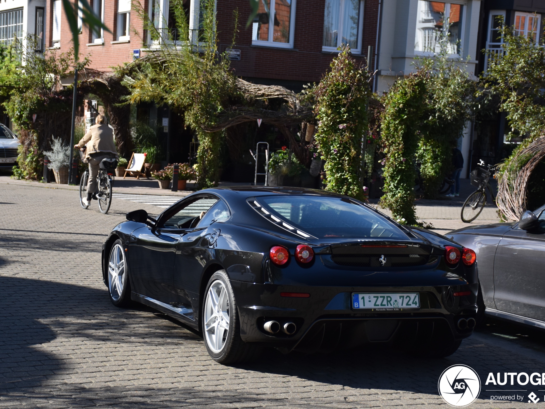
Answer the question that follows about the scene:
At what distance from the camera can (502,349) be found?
6131 mm

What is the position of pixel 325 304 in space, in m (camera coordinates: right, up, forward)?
(0.35, -0.66, 4.73)

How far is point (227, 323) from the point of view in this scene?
5099 mm

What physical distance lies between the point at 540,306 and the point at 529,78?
1115 centimetres

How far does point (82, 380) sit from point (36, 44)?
20.1 m

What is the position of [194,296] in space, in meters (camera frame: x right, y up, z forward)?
(-0.60, -0.71, 5.56)

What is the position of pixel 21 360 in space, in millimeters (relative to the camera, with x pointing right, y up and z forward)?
(-1791, -1111, 5137)

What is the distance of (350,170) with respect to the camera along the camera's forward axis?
14143mm

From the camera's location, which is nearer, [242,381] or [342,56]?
[242,381]

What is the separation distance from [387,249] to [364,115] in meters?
9.49

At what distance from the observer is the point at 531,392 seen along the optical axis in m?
4.96

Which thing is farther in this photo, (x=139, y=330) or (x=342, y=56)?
(x=342, y=56)

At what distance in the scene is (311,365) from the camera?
17.6 ft

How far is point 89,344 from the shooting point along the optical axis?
18.5ft

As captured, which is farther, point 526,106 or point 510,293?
point 526,106

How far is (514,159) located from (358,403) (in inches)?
344

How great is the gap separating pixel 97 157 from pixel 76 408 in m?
11.7

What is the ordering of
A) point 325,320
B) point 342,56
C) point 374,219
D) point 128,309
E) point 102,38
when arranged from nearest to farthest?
1. point 325,320
2. point 374,219
3. point 128,309
4. point 342,56
5. point 102,38

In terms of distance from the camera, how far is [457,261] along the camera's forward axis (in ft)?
17.1

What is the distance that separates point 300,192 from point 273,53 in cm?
2070

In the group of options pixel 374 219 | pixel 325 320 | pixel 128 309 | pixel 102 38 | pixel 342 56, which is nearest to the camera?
pixel 325 320

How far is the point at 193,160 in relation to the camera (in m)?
26.8

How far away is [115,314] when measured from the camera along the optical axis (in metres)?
6.77
